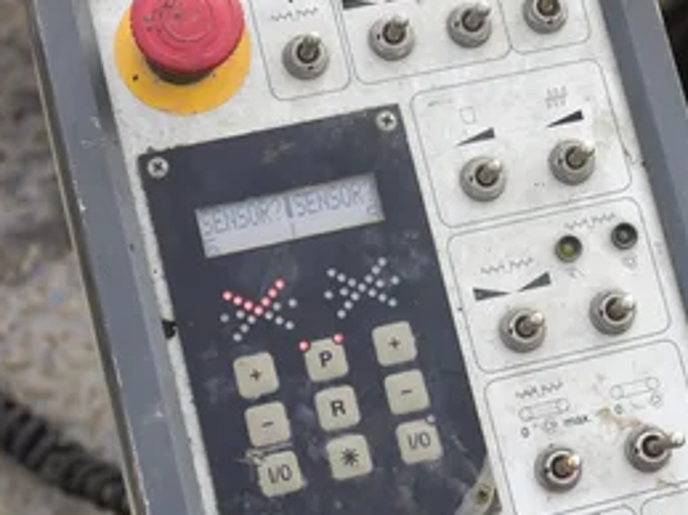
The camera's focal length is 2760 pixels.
Looking at the keypad seen at x=338, y=410, how wide is it? Roughly is fine. Reply in plain English. -> A grasp on the keypad seen at x=338, y=410 requires a jaw opening of about 6 cm.
how far between the emergency stop button housing seen at x=187, y=22 and the grey control panel housing seen at x=426, y=346
Roughly is fine. Reply in plain English. -> The 3D distance between the emergency stop button housing seen at x=187, y=22 and the grey control panel housing seen at x=426, y=346 comes to 14 cm.
What's the length of the vector from the metal panel frame seen at x=163, y=410 to the keypad seen at x=338, y=410? Roughly is fine. Reply in plain English. -> The segment joining the metal panel frame seen at x=163, y=410 and the keypad seen at x=338, y=410 has a length of 6 cm.
